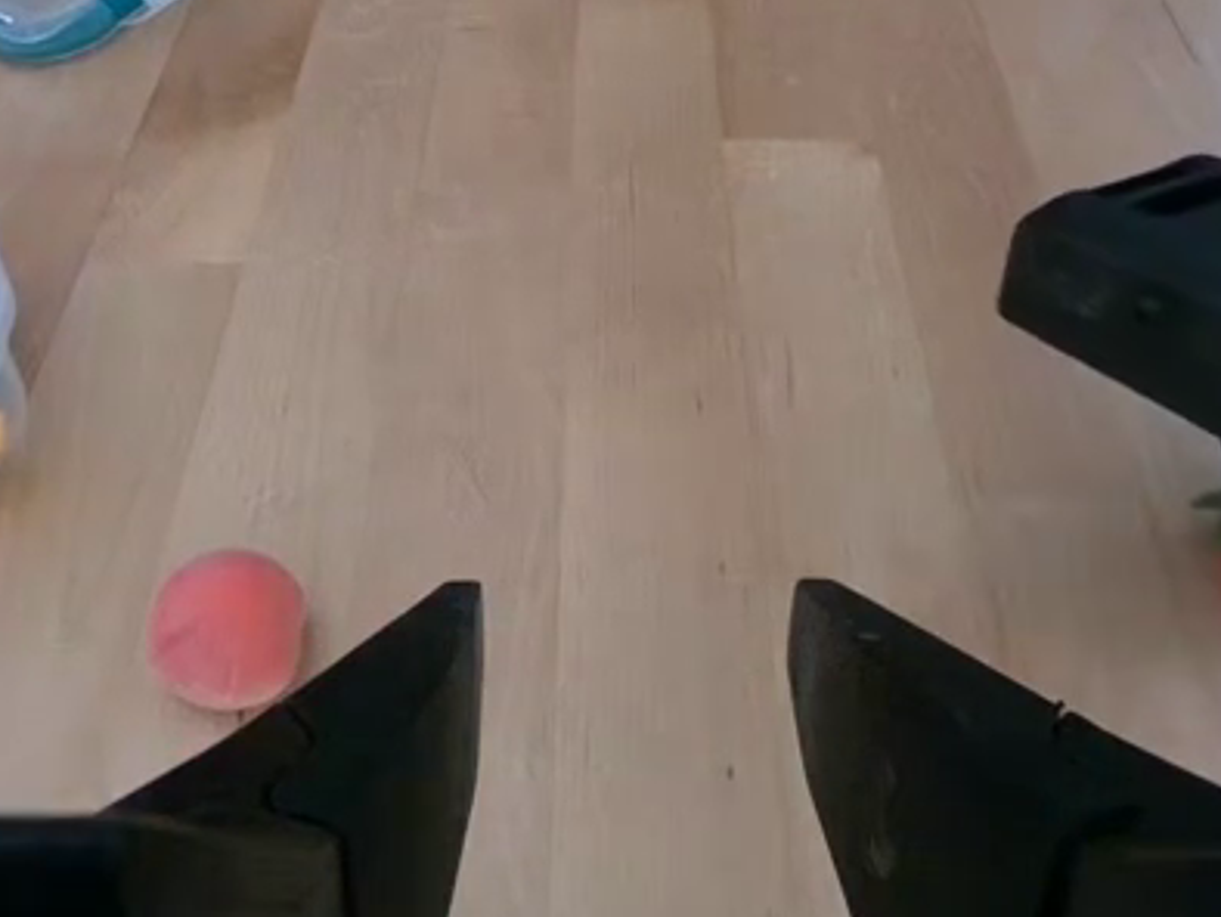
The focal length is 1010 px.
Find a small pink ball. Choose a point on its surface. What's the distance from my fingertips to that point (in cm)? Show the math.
Where the fingertips would meet: pixel (645, 631), depth: about 11.0 cm
Small pink ball: pixel (227, 614), depth: about 20.1 cm
Forward = object depth - fingertip depth = 20.1 - 11.0 = 9.1 cm
Right of the fingertips: about -7.5 cm
Down from the fingertips: about 1.3 cm
Straight-line distance = sqrt(forward^2 + right^2 + down^2) = sqrt(9.1^2 + (-7.5)^2 + 1.3^2) = 11.9 cm
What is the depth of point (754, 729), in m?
0.210
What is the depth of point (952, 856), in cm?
7.2
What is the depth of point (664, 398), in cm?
25.9
